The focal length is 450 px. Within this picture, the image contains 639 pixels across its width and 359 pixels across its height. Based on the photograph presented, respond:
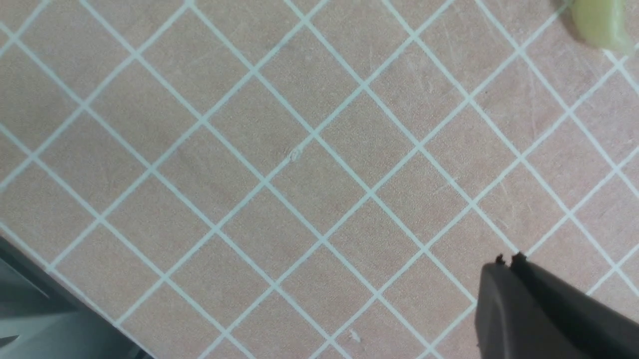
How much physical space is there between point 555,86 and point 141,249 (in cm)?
26.4

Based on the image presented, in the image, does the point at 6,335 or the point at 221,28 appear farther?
the point at 6,335

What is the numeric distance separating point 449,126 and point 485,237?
0.073m

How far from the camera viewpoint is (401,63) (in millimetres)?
264

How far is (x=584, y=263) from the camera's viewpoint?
0.290 meters

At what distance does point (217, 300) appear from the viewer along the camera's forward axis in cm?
27.0

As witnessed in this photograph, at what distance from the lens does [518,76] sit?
272 millimetres

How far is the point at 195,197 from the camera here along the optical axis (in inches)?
10.30

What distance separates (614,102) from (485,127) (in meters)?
0.083

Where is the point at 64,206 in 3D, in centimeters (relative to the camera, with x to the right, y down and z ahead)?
(-14.9, 1.0, 25.5)

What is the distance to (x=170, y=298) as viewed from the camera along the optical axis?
0.267m

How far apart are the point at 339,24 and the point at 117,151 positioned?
5.69 inches

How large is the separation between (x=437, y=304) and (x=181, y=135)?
0.605ft

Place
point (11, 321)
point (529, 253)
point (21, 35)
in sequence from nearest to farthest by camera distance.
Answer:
point (21, 35)
point (529, 253)
point (11, 321)

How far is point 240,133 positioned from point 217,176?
0.028 meters

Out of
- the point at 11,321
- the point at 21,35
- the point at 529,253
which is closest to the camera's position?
the point at 21,35

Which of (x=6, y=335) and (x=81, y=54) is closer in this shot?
(x=81, y=54)

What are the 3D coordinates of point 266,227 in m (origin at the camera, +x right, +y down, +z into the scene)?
(-0.037, 0.023, 0.267)

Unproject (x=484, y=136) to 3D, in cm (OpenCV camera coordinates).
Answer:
(9.4, -3.1, 27.4)

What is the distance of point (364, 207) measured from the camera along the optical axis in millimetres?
272

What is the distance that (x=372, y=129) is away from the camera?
26.7 cm

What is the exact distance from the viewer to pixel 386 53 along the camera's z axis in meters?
0.263
